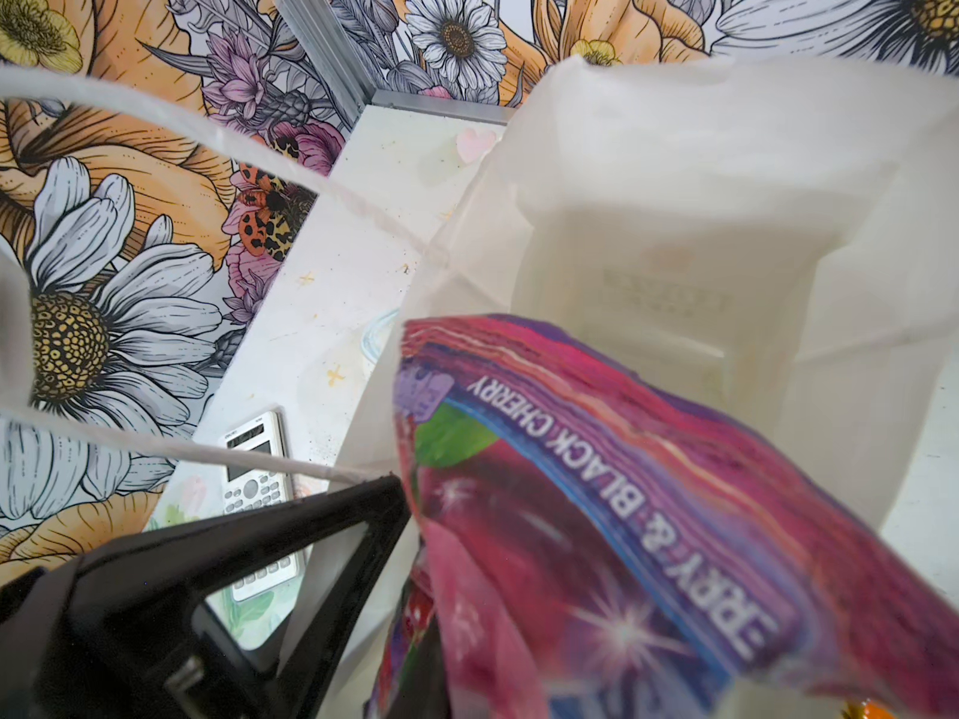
The straight-line distance between the gripper tips and the calculator is 42.4 cm.
